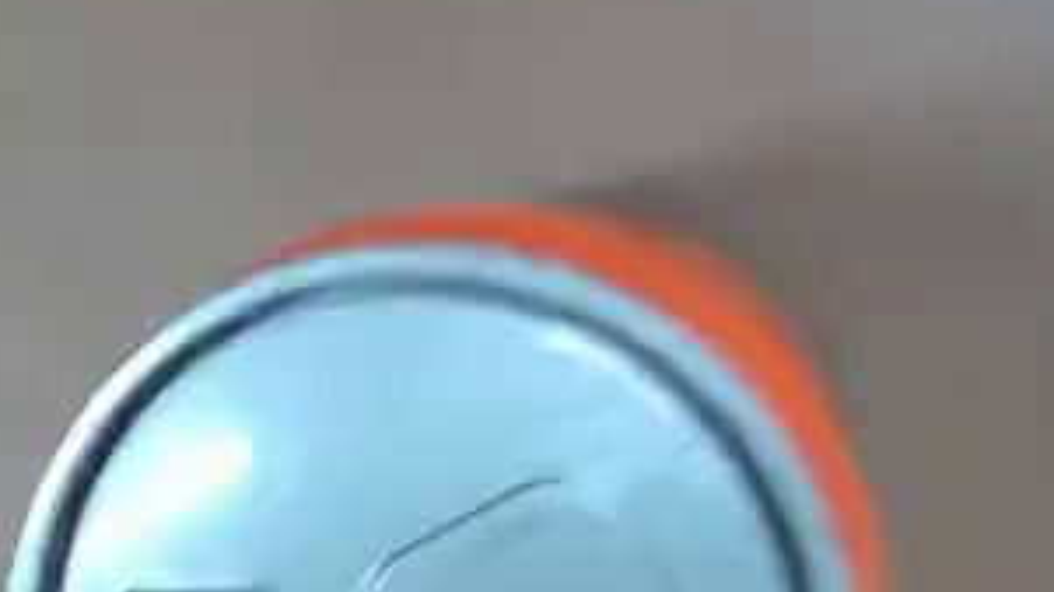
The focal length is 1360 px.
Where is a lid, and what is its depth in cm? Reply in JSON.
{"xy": [397, 471], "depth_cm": 24.9}
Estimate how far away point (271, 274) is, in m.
0.252
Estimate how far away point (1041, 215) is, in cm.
43.5
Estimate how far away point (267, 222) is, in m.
0.466
